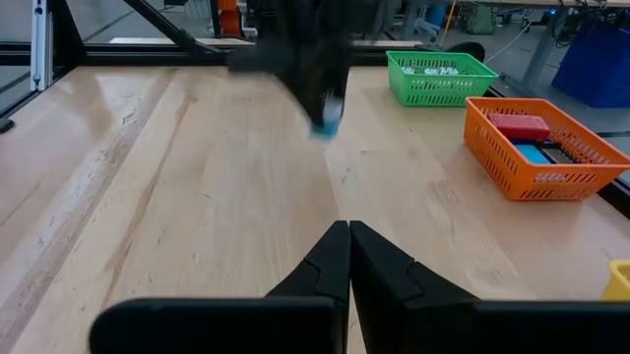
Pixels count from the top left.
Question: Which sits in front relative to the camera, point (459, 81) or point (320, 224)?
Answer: point (320, 224)

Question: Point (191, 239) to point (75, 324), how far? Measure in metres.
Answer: 0.098 m

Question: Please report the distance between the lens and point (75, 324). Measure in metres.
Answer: 0.221 m

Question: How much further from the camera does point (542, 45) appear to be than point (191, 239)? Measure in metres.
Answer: 2.241 m

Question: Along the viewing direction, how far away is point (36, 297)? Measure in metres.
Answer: 0.236 m

